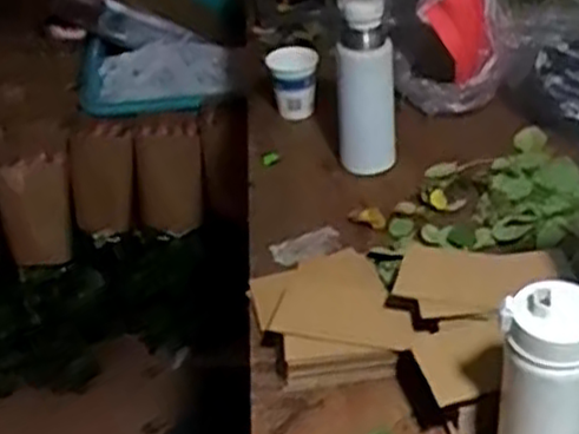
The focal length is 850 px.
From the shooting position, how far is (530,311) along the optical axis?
0.625 m

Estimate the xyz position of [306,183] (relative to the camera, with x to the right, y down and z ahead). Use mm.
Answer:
(22, -44, 1118)

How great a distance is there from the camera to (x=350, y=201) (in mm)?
1114

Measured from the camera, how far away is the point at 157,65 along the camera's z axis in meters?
2.252

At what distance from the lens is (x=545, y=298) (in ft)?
2.065

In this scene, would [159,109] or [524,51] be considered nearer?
[524,51]

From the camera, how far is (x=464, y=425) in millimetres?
752

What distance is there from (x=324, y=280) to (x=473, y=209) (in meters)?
0.219

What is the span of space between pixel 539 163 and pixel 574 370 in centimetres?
51.0

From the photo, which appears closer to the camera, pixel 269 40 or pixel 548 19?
pixel 548 19

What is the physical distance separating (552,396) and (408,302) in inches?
8.21

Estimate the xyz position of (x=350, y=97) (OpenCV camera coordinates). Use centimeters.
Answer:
(7.6, -14.9, 106.1)

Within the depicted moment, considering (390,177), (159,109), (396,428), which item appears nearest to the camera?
(396,428)

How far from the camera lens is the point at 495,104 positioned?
1197mm

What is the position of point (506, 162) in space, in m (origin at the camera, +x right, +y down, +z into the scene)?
(0.281, -0.071, 1.096)

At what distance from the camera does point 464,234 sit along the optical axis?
3.316 feet

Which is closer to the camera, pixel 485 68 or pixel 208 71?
pixel 485 68

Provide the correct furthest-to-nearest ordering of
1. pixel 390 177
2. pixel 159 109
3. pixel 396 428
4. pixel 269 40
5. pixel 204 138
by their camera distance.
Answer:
pixel 159 109 > pixel 204 138 > pixel 269 40 > pixel 390 177 > pixel 396 428

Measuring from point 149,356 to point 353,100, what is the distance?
3.732 ft

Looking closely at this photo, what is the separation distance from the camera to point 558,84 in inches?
45.71

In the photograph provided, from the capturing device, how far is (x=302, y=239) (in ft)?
3.391

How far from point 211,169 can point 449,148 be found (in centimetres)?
81.2

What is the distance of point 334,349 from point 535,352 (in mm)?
257
